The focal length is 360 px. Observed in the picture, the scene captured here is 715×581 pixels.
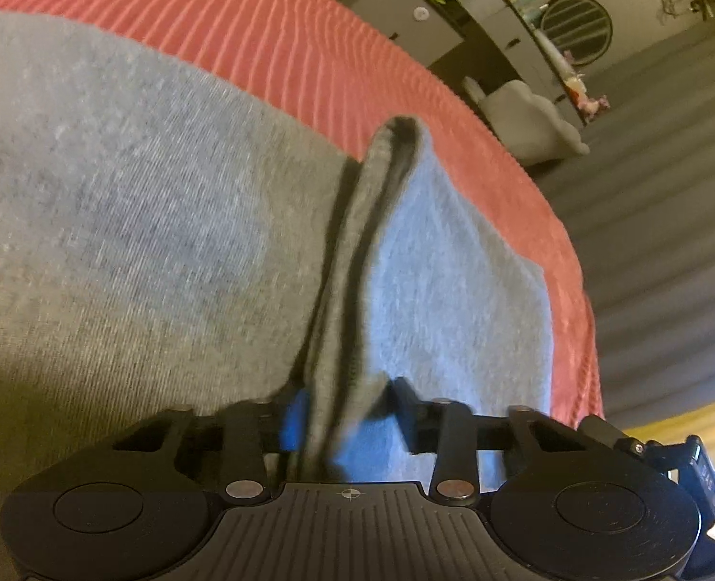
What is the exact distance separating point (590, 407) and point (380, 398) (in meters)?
0.589

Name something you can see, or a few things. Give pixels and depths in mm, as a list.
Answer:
- dresser [516, 36]: 1039 mm
- pale stool [525, 127]: 1200 mm
- grey cloth [348, 280]: 153 mm
- red ribbed bedspread [329, 65]: 249 mm

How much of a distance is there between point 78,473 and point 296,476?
0.080 m

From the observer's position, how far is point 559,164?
1482 mm

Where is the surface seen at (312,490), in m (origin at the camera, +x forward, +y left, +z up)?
(0.061, 0.009, -0.039)

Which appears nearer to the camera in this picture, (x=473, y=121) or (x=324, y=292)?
(x=324, y=292)

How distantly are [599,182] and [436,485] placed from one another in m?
1.738

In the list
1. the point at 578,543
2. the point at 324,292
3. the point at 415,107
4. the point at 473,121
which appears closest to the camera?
the point at 578,543

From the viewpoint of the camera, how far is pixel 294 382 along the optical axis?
0.453 feet

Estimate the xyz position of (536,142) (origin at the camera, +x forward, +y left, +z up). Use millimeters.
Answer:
(1239, -732, 607)

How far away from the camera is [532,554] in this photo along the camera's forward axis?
0.040m

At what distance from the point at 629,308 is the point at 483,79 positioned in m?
1.127

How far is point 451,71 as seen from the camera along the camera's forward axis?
4.105ft

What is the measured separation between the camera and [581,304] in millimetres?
640

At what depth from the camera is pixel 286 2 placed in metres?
0.247

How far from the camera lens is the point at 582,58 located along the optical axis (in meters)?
1.343

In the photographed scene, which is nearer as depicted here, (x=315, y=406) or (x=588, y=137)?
(x=315, y=406)

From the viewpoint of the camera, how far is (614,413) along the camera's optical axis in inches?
41.62
